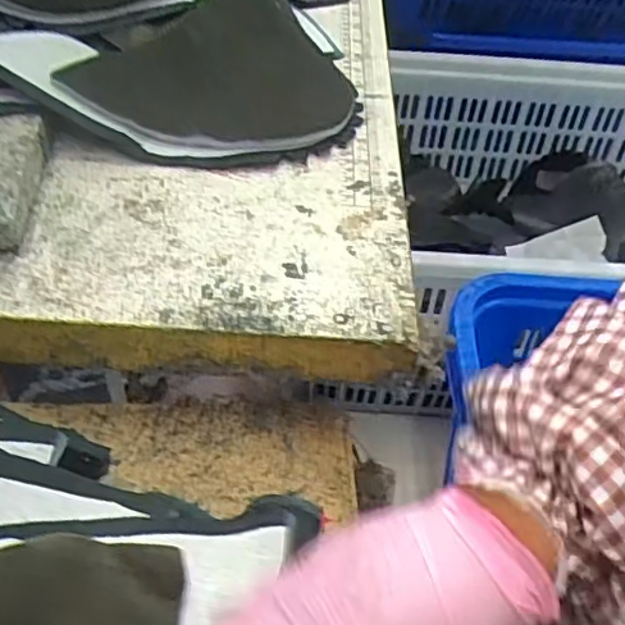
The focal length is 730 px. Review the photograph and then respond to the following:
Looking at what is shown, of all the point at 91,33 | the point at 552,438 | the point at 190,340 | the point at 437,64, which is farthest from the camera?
the point at 437,64

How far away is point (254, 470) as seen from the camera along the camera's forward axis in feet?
1.25

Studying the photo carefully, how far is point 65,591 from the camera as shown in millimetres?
286

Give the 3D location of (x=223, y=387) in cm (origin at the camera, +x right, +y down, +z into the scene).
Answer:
(-5.0, 4.2, 41.0)

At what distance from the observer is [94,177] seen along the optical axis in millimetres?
450

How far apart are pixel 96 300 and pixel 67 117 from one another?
149 mm

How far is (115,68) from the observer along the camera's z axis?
20.09 inches

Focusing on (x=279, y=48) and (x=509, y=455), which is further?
(x=279, y=48)

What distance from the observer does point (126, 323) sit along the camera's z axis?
368mm

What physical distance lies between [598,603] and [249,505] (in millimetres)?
167

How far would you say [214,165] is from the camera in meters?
0.47

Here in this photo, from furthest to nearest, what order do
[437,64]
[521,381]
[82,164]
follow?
[437,64] > [82,164] > [521,381]

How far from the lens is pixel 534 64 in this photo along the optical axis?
1313 millimetres

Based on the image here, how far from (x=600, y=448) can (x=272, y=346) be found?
17.3 cm

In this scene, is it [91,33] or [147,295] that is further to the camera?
[91,33]

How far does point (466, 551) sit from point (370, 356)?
5.17 inches

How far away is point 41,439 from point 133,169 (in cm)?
17.9

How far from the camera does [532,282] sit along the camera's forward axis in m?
0.89

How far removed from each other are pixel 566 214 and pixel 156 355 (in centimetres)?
98.1

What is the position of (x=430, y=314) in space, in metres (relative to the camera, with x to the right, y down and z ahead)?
(0.170, 0.003, 1.048)

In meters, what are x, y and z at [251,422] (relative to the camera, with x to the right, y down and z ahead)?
(-0.034, 0.060, 0.402)

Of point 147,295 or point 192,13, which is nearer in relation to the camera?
point 147,295

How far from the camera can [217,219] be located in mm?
428
